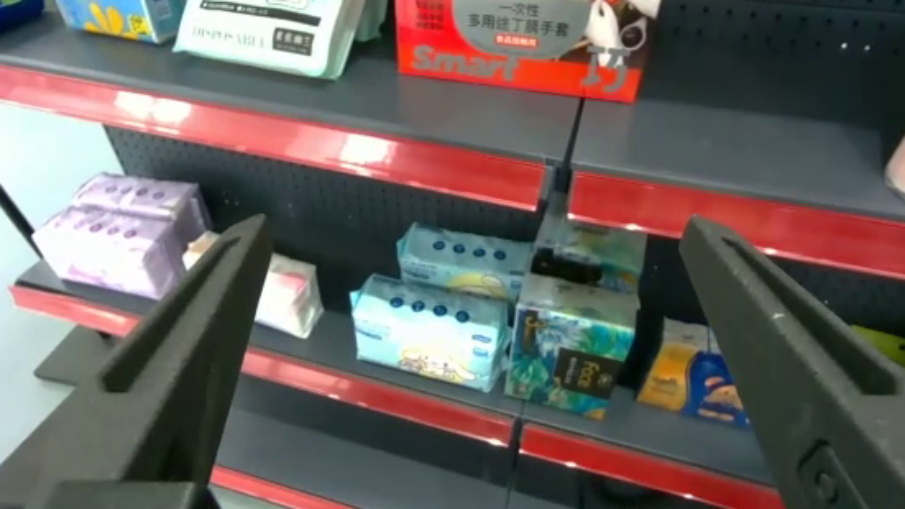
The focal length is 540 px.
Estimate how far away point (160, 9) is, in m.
0.566
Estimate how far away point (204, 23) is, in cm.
53.1
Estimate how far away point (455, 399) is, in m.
0.726
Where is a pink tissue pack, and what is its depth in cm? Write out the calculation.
Pixel: (109, 248)
Edges: (103, 285), (114, 212)
Size in pixels = sqrt((114 - 103)**2 + (285 - 212)**2) = 74 px
Physical size ~ 11.1 cm
Distance = focal length * physical size / size in pixels = 540 * 11.1 / 74 = 81.0 cm
